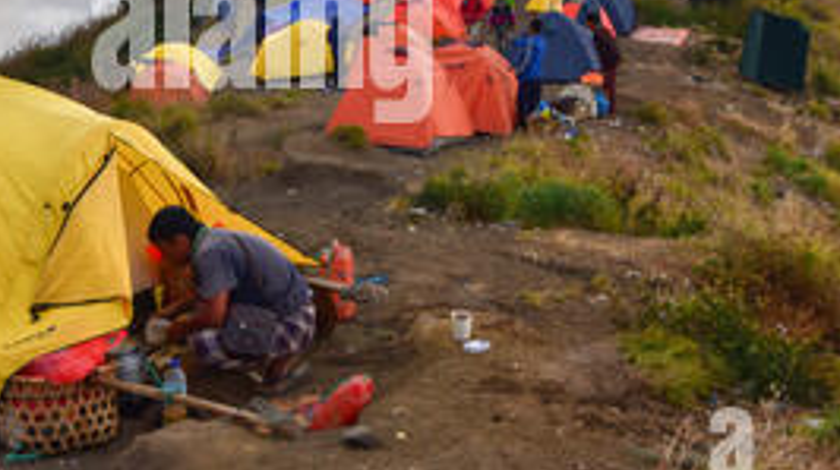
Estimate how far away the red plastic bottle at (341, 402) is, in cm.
578.1
